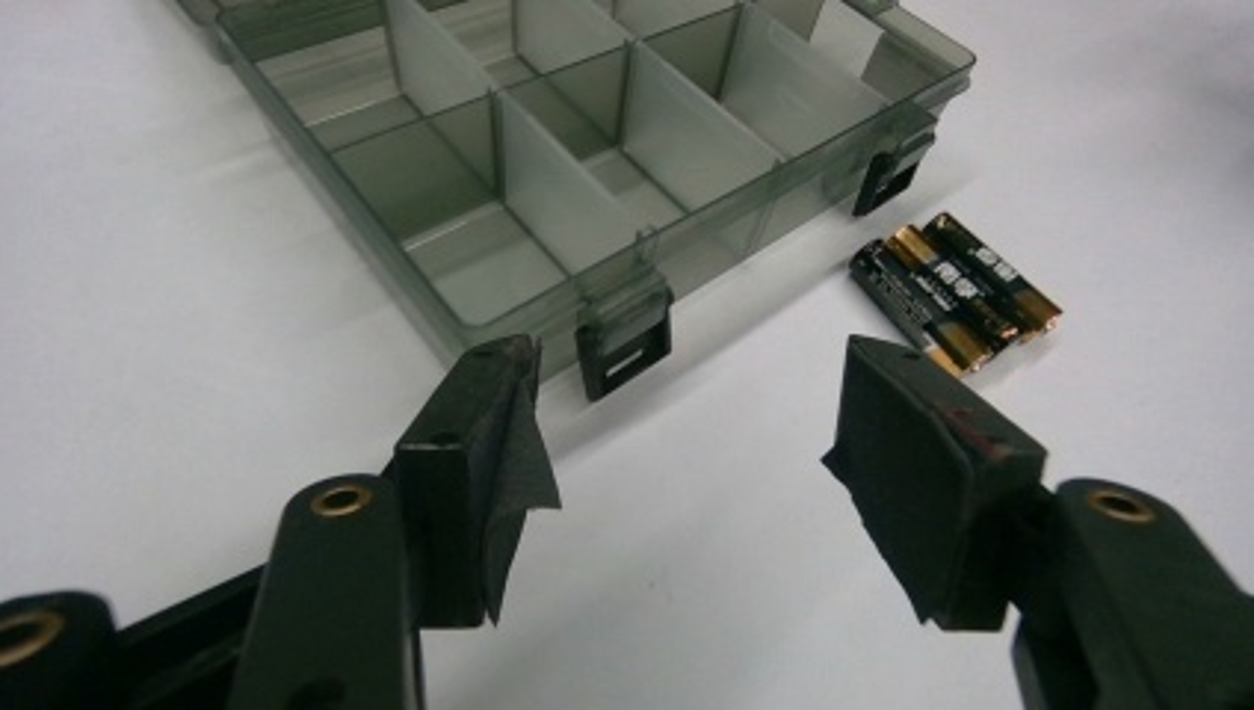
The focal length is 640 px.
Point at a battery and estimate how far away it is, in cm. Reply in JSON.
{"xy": [1033, 312], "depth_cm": 19.5}
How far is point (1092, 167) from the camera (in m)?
0.260
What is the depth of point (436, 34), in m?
0.184
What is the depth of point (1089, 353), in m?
0.205
